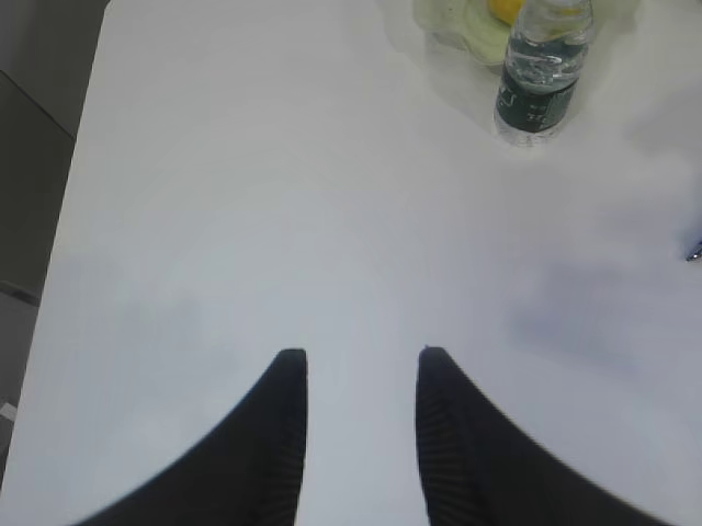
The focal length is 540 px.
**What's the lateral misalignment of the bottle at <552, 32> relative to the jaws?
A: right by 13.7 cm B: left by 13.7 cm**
A

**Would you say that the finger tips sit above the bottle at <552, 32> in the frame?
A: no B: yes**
A

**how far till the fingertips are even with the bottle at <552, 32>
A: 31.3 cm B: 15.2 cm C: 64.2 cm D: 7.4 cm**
A

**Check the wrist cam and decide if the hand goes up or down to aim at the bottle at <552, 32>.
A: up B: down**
A

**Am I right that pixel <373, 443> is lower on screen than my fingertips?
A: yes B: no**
A

